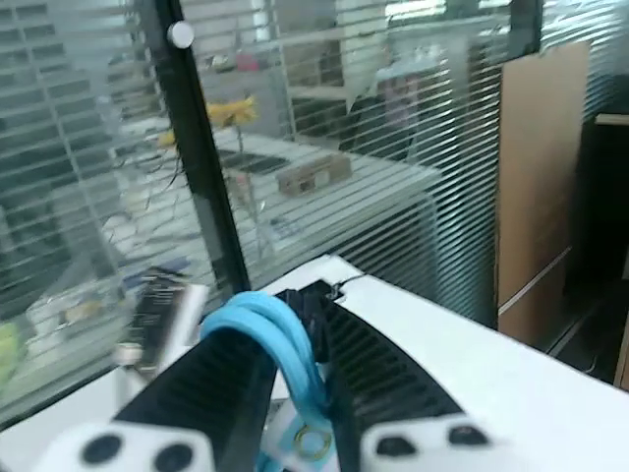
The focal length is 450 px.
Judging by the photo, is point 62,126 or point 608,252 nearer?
point 62,126

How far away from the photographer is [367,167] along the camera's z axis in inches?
35.92

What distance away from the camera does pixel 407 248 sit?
3.392 ft

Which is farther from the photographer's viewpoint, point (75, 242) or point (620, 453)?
point (75, 242)

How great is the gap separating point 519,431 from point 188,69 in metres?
0.62

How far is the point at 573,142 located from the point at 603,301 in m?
0.70

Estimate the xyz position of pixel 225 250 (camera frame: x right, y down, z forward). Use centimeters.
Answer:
(-14.6, 3.4, 76.4)

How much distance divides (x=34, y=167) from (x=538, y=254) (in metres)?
1.26

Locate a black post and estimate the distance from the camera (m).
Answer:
[200, 147], 0.705 m

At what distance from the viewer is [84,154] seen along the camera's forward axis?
0.63 meters

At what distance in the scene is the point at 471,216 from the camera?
1.13 meters

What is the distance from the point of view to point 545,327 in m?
1.48

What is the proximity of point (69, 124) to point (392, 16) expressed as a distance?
590 mm

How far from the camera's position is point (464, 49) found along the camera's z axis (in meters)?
0.96

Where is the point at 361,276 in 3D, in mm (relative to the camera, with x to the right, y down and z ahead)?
(86, 78, 755)

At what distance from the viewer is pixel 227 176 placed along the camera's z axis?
743 mm

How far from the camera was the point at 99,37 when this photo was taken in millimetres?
595

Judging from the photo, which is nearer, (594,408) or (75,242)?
(594,408)
